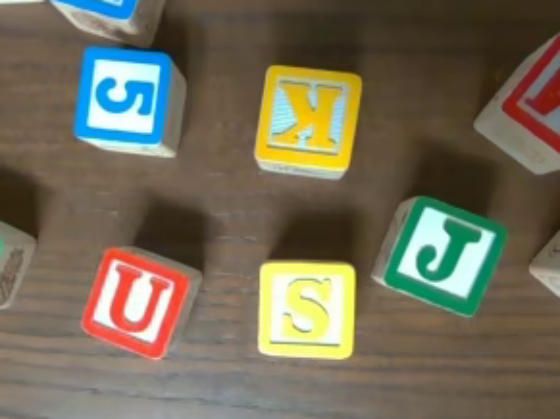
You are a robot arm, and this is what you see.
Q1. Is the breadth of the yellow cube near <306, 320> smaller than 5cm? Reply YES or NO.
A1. YES.

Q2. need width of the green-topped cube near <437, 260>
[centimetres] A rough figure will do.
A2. 3cm.

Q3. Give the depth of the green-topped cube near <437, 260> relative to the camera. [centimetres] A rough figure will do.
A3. 19cm.

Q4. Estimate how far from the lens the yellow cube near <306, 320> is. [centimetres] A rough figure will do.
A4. 20cm.

